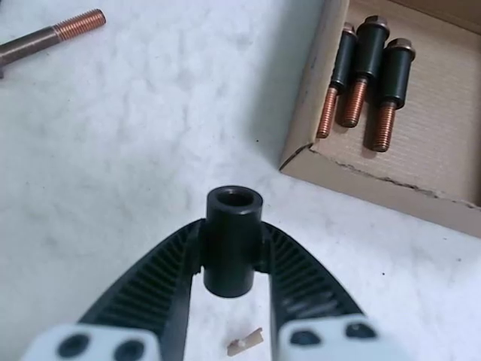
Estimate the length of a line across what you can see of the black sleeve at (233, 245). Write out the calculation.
True size ~ 4.2 cm
Edge pixels: (233, 186), (233, 298)
Size in pixels = 298 - 186 = 112 px
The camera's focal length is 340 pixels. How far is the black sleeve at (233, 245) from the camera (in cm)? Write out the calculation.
Distance = focal length * true size / size in pixels = 340 * 4.2 / 112 = 12.8 cm
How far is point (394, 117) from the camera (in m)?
0.208
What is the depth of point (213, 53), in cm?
21.4
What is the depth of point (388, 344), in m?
0.071
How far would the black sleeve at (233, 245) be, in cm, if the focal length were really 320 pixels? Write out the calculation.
Distance = focal length * true size / size in pixels = 320 * 4.2 / 112 = 12.0 cm
